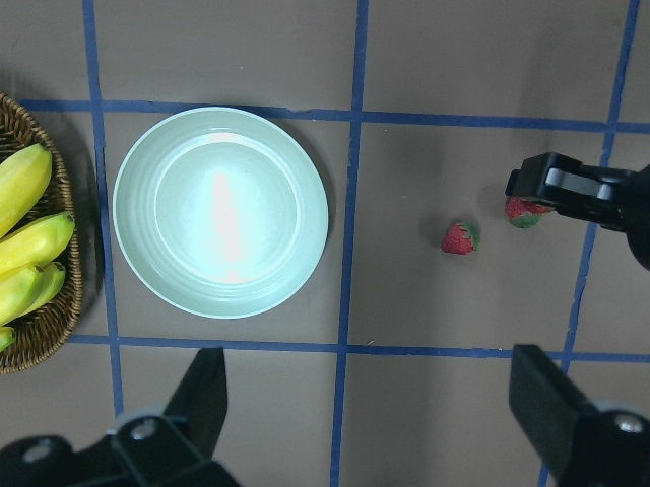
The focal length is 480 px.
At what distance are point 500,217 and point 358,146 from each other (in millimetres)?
155

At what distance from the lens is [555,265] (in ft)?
1.562

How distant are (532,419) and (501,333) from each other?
1.274 feet

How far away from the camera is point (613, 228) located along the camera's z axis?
28.2 centimetres

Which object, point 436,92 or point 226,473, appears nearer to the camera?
point 226,473

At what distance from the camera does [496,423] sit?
0.523m

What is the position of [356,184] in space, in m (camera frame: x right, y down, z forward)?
(0.023, -0.055, 0.453)

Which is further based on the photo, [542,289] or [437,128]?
[542,289]

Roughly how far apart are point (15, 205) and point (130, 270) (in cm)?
11.8

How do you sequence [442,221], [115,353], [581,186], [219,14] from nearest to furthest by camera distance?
[581,186]
[219,14]
[442,221]
[115,353]

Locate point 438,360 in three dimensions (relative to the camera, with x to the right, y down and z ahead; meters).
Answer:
(0.111, 0.126, 0.502)

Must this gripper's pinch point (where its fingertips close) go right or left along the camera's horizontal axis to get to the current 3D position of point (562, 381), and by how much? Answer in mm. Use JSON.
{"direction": "right", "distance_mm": 46}

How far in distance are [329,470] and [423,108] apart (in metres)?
0.404

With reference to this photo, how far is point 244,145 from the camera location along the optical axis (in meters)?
0.432

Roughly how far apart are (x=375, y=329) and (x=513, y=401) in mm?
352

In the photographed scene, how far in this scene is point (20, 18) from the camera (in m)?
0.413

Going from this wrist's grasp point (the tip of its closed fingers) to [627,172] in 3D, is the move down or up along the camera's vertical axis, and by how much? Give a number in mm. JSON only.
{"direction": "up", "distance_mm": 76}

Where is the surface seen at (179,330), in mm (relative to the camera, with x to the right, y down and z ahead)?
(-159, 91, 490)

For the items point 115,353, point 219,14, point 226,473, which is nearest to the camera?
point 226,473

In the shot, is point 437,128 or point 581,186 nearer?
point 581,186

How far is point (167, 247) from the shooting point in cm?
45.5

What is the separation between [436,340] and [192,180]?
0.292 metres

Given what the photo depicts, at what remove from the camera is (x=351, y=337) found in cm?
49.4

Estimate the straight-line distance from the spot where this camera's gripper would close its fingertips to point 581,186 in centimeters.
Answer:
18.6

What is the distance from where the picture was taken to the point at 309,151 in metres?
0.444

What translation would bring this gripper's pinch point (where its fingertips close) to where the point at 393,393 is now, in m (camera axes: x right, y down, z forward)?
(0.054, 0.125, 0.352)

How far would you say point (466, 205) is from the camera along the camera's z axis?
45.9cm
